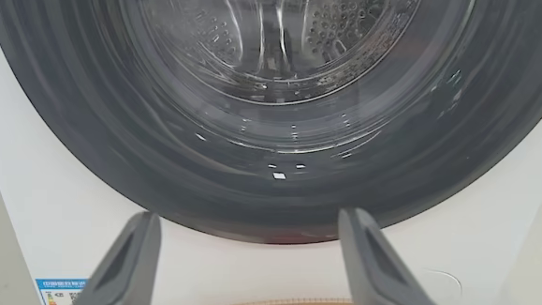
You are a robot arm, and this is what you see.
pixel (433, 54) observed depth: 41.5 centimetres.
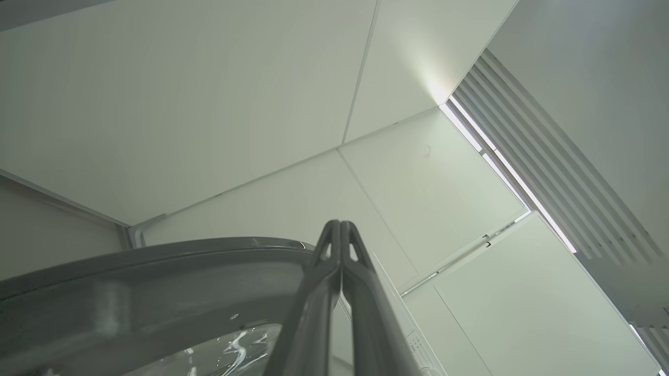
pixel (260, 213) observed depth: 90.8 centimetres.
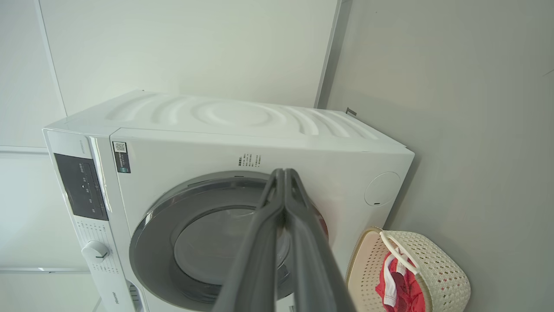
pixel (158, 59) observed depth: 74.4 centimetres.
